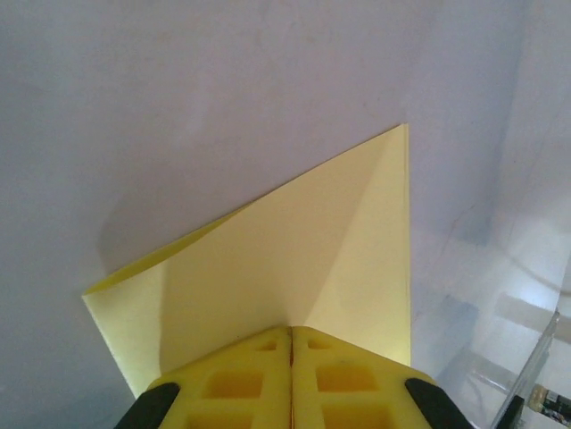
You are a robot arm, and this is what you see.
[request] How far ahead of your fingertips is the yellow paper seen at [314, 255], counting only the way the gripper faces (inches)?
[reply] about 0.4 inches
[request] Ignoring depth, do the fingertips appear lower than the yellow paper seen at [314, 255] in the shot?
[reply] yes
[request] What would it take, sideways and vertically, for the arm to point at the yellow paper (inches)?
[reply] 0.2 inches to the right / 0.9 inches up
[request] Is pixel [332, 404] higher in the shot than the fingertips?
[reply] no
